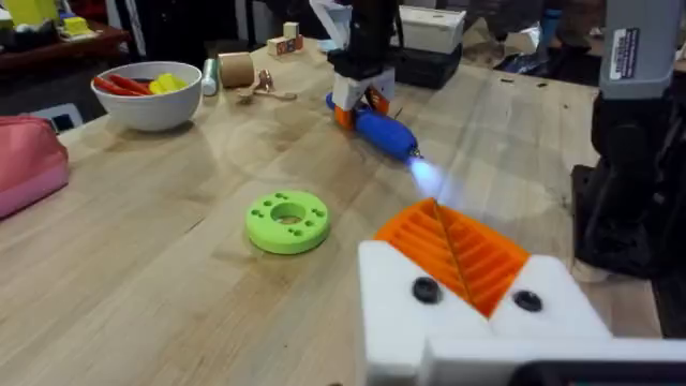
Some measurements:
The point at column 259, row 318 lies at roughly 33.3 cm from the camera.
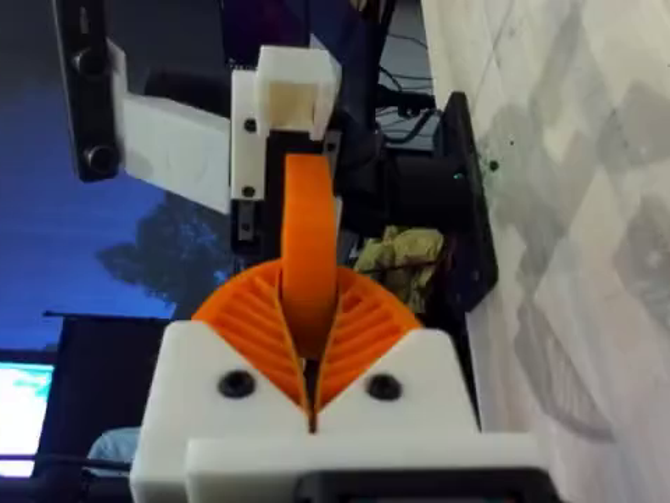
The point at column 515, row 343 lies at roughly 35.7 cm from the camera.
